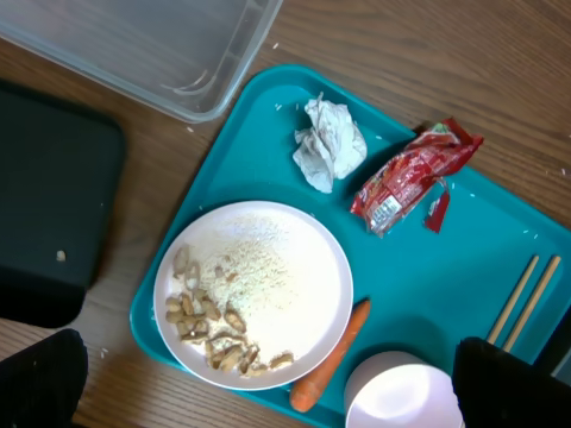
Q: Hey, is the hand aimed at the white tissue @ <332, 152> to within about 3 centimeters?
1) Yes 2) No
A: 2
Q: Distance from the jaw tips to the plate @ <271, 224> along the approach axis?
1) 51.0 centimeters 2) 25.0 centimeters
A: 2
Q: Which of the white bowl @ <321, 251> and the teal tray @ <438, 279> is closer to the fingertips of the robot arm?
1) the white bowl 2) the teal tray
A: 1
Q: How far ahead of the fingertips, along the gripper's axis, is the white tissue @ <332, 152>?
1) 10.5 centimeters 2) 16.1 centimeters 3) 24.6 centimeters
A: 3
Q: How far sideways must you move the gripper to be aligned with the red wrapper @ <434, 156>?
1) right: 15.0 centimeters 2) left: 15.0 centimeters
A: 1
Q: Distance from the jaw tips to the red wrapper @ <434, 156> along the approach axis?
1) 27.1 centimeters 2) 13.5 centimeters
A: 1
